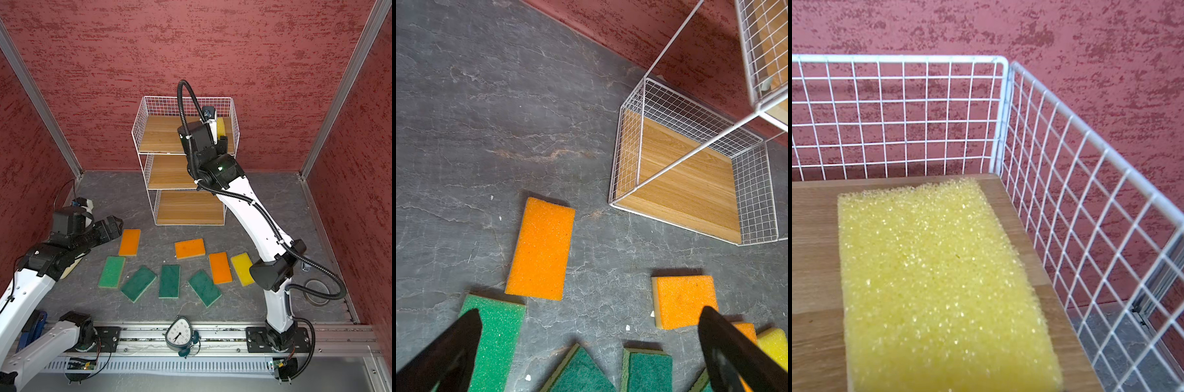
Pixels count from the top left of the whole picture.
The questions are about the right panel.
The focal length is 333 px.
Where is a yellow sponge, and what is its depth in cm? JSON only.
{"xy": [934, 298], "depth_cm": 11.1}
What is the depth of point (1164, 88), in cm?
40.9
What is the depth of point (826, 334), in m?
0.135
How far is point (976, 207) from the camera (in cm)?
14.7
